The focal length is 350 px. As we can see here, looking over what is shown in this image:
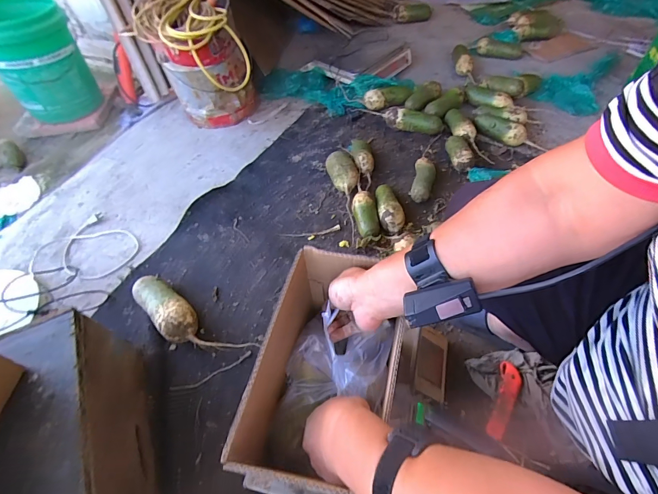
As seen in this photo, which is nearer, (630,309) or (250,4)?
(630,309)

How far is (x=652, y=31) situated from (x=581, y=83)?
522mm

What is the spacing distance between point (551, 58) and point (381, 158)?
0.815m

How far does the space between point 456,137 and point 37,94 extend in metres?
1.333

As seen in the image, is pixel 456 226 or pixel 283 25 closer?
pixel 456 226

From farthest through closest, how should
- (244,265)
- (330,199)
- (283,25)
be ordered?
(283,25), (330,199), (244,265)

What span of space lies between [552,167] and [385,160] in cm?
80.3

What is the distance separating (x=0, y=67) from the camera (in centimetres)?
114.4

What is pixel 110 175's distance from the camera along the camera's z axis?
1.142 meters

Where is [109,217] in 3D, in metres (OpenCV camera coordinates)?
(-0.613, -0.084, 1.055)

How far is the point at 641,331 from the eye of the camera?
303 millimetres

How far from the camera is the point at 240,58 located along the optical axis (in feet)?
3.625

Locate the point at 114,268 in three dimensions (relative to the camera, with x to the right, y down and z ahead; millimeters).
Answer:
(-539, 55, 951)

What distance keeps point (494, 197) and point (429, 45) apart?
127.8 centimetres

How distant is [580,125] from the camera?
1.061 m

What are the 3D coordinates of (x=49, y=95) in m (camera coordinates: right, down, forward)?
(-0.898, -0.490, 1.230)

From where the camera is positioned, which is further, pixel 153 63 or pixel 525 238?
pixel 153 63

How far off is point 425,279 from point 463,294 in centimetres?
4.8

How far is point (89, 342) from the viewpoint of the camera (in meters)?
0.638

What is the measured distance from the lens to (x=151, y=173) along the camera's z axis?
1.128 m

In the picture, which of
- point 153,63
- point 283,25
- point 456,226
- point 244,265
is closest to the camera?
point 456,226

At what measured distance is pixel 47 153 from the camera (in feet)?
4.241

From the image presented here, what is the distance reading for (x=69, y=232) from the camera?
1030 mm
